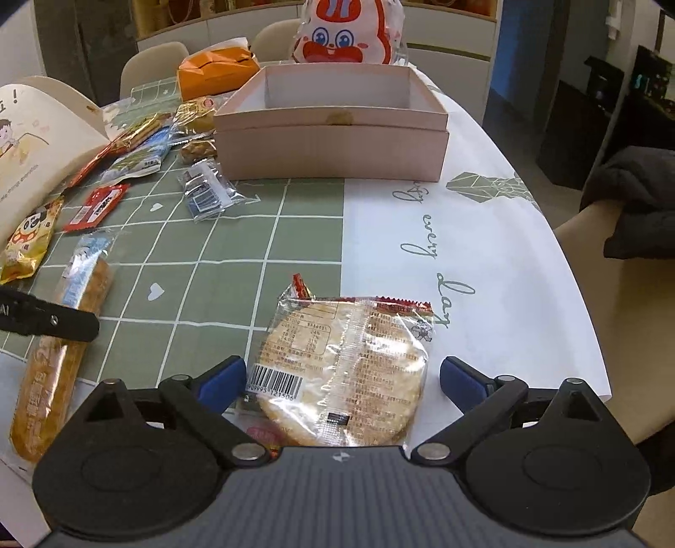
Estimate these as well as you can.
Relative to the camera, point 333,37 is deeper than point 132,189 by 143mm.
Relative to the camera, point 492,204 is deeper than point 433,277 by 46mm.
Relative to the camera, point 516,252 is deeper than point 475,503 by 166mm.
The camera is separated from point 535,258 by 202mm.
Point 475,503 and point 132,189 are 371mm apart.
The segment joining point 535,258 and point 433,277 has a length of 88mm.
